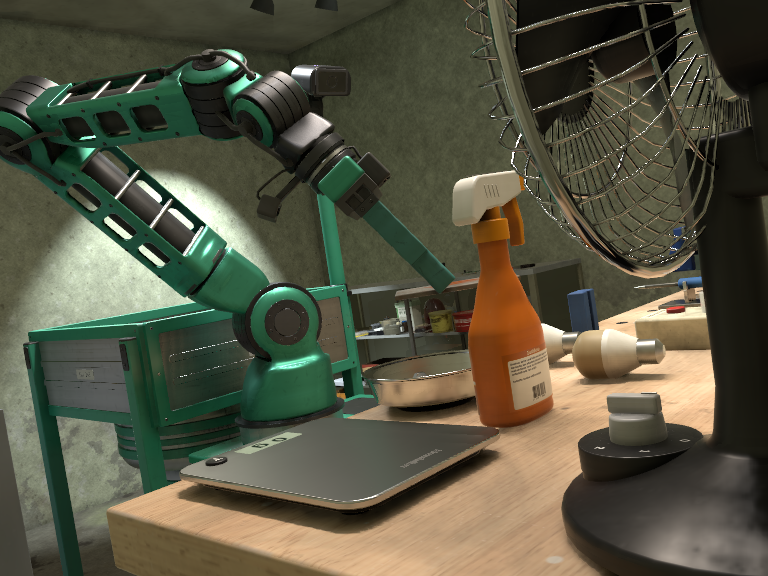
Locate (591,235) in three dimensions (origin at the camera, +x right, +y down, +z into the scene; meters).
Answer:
(0.097, -0.024, 0.337)

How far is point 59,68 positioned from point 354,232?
1949mm

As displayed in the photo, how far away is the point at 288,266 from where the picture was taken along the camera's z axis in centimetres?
478.2

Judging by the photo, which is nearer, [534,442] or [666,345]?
[534,442]

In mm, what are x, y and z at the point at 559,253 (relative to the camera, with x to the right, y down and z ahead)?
(911, -179, 3751)

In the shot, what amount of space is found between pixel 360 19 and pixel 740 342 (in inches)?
174.37

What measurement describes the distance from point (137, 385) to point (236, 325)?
7.14 inches

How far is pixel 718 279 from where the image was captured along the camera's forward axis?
36.4cm

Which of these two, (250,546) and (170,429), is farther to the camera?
(170,429)

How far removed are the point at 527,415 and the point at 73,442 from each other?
3.55 metres

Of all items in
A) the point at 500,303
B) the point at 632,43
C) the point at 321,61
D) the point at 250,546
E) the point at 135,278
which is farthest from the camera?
the point at 321,61

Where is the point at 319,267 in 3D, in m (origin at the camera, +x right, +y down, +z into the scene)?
(-0.445, -0.141, 4.980)

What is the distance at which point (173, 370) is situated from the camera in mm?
1181

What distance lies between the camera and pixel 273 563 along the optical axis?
0.43m

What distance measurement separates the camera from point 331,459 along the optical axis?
55.1cm

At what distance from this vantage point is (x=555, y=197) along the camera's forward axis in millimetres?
323

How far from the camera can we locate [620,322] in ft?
3.80

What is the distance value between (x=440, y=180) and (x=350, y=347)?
2.86 m

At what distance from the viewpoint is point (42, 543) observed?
3.26 meters

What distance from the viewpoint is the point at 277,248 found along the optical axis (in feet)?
15.51

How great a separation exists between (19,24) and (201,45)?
107.5cm

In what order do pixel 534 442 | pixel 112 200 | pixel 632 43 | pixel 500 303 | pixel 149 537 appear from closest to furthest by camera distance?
pixel 632 43 < pixel 149 537 < pixel 534 442 < pixel 500 303 < pixel 112 200

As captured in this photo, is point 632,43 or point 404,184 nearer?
point 632,43
